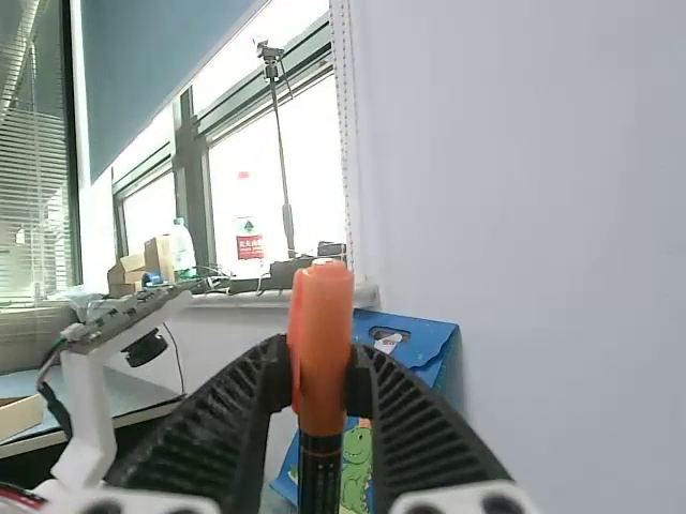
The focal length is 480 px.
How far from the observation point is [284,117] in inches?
39.73

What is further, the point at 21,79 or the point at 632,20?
the point at 21,79

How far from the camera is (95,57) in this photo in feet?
6.56

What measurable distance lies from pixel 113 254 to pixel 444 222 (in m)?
1.92

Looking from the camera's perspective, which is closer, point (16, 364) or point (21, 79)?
point (16, 364)

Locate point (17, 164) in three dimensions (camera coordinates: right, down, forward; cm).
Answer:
(-157.8, -43.9, 226.9)

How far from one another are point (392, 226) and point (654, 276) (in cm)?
31.1

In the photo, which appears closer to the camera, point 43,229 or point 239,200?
point 239,200

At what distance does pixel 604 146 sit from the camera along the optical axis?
43.6cm

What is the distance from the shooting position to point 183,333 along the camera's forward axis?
1.13 meters

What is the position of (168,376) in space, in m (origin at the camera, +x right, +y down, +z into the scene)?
(-0.471, 0.302, 1.233)

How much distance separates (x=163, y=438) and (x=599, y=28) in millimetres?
504

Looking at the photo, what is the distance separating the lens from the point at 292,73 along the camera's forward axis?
40.69 inches

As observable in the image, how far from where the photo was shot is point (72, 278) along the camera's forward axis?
2.33 meters

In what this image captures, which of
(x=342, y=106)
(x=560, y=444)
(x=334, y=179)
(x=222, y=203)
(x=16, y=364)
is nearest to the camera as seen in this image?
(x=560, y=444)

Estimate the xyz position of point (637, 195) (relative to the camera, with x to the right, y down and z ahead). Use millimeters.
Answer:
(242, -53, 415)

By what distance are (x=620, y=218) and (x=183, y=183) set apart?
52.25 inches

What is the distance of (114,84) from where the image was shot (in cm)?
179.4

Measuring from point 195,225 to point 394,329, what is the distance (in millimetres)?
985

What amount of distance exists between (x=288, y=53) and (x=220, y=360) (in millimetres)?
668

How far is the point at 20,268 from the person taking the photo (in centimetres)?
221.4

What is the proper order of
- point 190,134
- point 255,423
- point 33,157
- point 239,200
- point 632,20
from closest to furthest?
point 255,423
point 632,20
point 239,200
point 190,134
point 33,157

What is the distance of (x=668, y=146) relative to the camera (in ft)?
1.30
